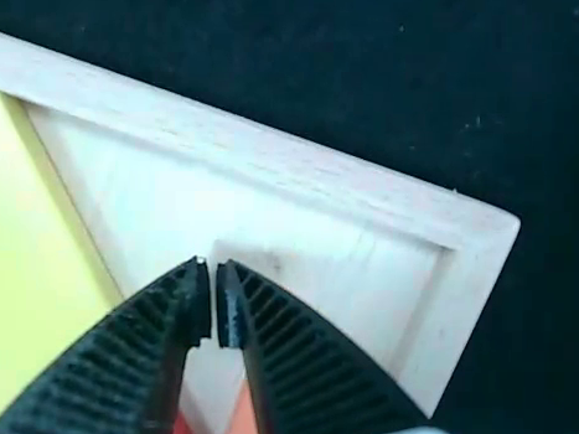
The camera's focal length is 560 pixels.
| camera range to the spot at pixel 112,425 | 84 millimeters |
| the spot at pixel 444,273 depth (from camera) | 132 millimeters |
| measured depth of the spot at pixel 461,197 | 127 millimeters |
| camera range to the spot at pixel 572,248 | 133 millimeters |
| the spot at pixel 430,189 depth | 126 millimeters |
